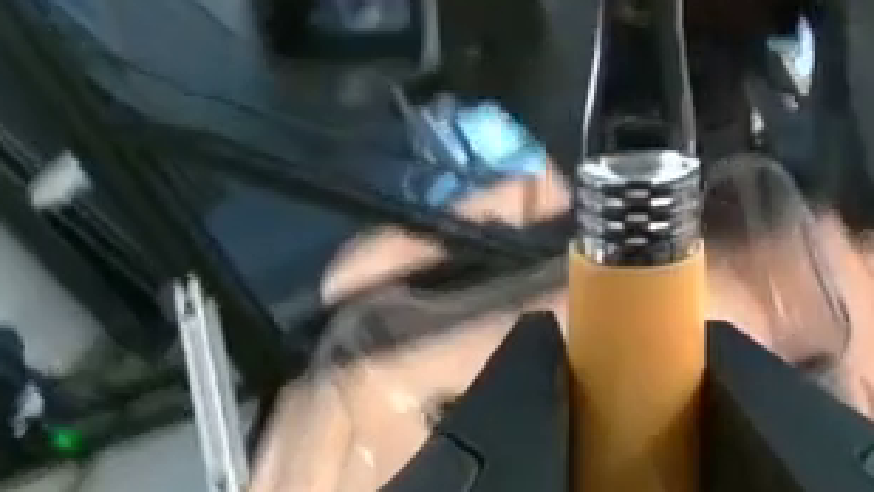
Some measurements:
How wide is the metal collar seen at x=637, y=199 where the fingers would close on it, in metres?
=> 0.013 m.
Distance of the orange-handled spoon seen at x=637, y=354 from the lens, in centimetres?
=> 9.0 cm.
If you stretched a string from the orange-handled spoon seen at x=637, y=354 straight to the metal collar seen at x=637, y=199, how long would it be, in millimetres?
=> 15 mm.
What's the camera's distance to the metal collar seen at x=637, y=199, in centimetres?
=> 8.9 cm.
